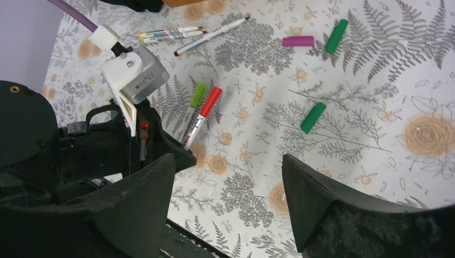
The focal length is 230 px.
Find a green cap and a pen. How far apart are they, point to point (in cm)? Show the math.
Green cap: at (334, 40), depth ≈ 28.3 cm
Pen: at (223, 29), depth ≈ 34.9 cm
Difference across the image ≈ 14.3 cm
Depth difference = 34.9 - 28.3 = 6.6 cm
Distance = √(difference across the image² + depth difference²) = √(14.3² + 6.6²) = 15.7 cm
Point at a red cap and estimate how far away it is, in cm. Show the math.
Location: (215, 92)
Edge pixels: (202, 115), (218, 88)
Apparent size = √((218 - 202)² + (115 - 88)²) = 31 px
True size ≈ 4.0 cm
Depth = focal length · true size / apparent size = 230 · 4.0 / 31 = 29.7 cm
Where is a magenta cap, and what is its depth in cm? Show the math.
Location: (303, 40)
Edge pixels: (282, 41), (314, 41)
Apparent size = 314 - 282 = 32 px
True size ≈ 4.1 cm
Depth = focal length · true size / apparent size = 230 · 4.1 / 32 = 29.5 cm
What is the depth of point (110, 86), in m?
0.200
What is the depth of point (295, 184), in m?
0.118
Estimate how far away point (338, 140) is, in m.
0.281
